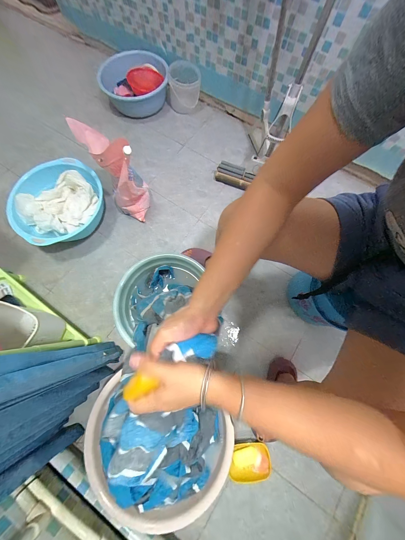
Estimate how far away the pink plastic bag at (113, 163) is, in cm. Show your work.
Endpoints: (80, 121), (142, 222)
True size ≈ 45.2 cm
Apparent size = sqrt((142 - 80)^2 + (222 - 121)^2) = 119 px
Focal length ≈ 190 px
Distance from the camera = focal length * true size / apparent size = 190 * 45.2 / 119 = 72.2 cm
